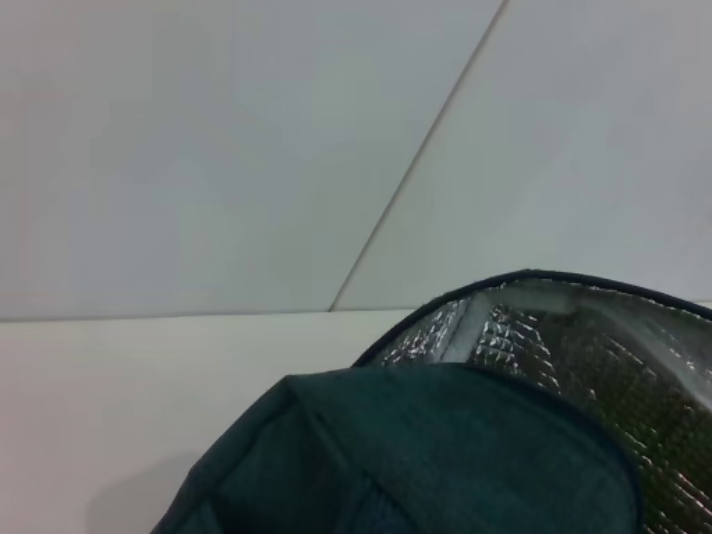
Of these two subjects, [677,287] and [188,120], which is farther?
[677,287]

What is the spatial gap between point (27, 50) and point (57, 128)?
0.131 feet

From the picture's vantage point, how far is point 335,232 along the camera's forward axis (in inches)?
20.08

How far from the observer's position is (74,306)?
444 millimetres

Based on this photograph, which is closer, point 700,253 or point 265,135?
point 265,135

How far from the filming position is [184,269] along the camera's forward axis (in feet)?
1.53

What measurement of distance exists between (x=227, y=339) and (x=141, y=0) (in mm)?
204

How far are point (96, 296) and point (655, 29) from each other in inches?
14.66

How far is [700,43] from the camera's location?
57.0 cm

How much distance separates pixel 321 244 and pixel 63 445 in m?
0.20

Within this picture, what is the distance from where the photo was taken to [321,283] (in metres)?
0.54

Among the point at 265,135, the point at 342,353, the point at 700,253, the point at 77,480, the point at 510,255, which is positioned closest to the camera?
the point at 77,480

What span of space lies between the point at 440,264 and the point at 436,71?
0.17m

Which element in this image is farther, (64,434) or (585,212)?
(585,212)

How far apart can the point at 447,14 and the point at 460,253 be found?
0.20m

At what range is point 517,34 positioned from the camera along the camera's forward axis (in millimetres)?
473

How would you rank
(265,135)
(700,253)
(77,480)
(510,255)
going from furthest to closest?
(700,253) > (510,255) > (265,135) > (77,480)

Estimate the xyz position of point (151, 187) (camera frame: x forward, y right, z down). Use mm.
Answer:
(414, -100, -39)

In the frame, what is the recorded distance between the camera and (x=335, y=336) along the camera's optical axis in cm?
53.5

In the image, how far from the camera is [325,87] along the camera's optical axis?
0.43m

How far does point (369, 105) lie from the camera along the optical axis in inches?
17.79

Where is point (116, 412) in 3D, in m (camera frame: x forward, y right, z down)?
(0.402, -0.113, 0.069)

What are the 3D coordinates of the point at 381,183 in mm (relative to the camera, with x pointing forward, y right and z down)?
(501, 15, -50)
